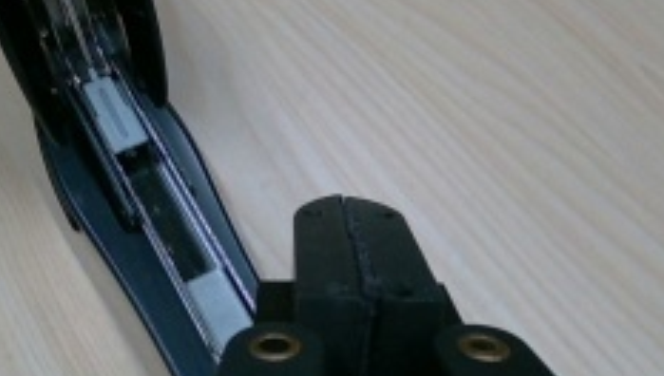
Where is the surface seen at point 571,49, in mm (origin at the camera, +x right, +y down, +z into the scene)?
(113, -65, 304)

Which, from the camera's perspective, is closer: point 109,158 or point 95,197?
point 109,158

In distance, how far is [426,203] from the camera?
24.9 centimetres

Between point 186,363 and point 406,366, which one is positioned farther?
point 186,363

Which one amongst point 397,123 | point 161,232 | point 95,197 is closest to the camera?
point 161,232

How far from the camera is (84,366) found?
19.7 centimetres

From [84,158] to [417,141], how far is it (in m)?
0.133

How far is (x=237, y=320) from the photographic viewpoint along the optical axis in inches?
6.75

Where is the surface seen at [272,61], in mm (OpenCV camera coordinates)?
(-27, -55, 273)

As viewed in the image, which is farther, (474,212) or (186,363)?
(474,212)

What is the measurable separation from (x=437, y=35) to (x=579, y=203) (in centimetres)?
10.0

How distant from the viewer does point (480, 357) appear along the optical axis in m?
0.073

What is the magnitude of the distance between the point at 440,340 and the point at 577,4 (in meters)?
0.289

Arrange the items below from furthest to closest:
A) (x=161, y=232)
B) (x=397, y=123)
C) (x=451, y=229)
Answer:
(x=397, y=123), (x=451, y=229), (x=161, y=232)

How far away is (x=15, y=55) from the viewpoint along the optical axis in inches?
7.05

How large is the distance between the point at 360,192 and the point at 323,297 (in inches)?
6.64

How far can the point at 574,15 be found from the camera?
0.316m

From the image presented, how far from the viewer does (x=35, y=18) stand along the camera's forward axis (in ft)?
0.610

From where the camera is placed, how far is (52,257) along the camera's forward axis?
0.701ft

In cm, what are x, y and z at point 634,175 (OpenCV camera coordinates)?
(12.8, -0.5, 27.2)

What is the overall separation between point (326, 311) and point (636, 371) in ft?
0.629

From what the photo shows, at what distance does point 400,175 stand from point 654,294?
0.107 m

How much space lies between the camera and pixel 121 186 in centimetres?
18.7
